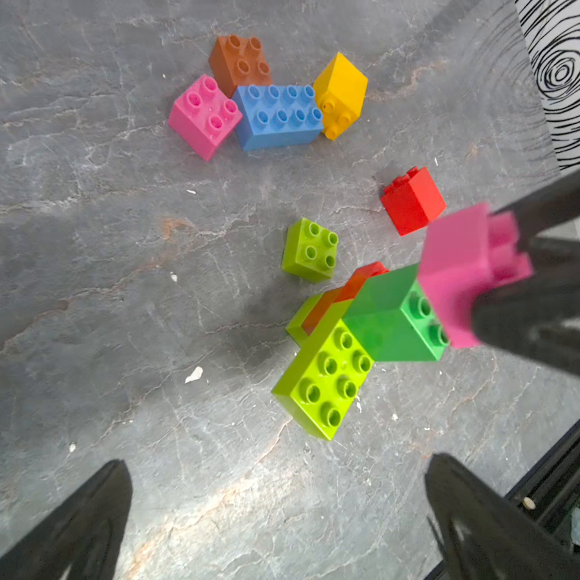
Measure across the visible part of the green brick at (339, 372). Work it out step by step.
Real size ≈ 3.5 cm
Edge pixels: (301, 347), (360, 387)
Size in the image = √((360 − 301)² + (387 − 347)²) = 71 px
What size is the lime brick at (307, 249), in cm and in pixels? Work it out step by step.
Real size ≈ 3.5 cm
Edge pixels: (285, 246), (336, 255)
Size in the image = √((336 − 285)² + (255 − 246)²) = 52 px
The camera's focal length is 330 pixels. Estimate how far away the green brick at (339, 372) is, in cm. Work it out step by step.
Depth = focal length × real size ÷ size in the image = 330 × 3.5 ÷ 71 = 16.3 cm
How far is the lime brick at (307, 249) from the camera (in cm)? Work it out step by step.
Depth = focal length × real size ÷ size in the image = 330 × 3.5 ÷ 52 = 22.2 cm
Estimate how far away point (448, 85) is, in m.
0.387
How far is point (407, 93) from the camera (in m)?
0.341
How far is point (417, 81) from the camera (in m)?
0.355
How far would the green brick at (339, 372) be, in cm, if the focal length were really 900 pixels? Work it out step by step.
Depth = focal length × real size ÷ size in the image = 900 × 3.5 ÷ 71 = 44.4 cm
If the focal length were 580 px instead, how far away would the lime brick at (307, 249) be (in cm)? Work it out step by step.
Depth = focal length × real size ÷ size in the image = 580 × 3.5 ÷ 52 = 39.0 cm
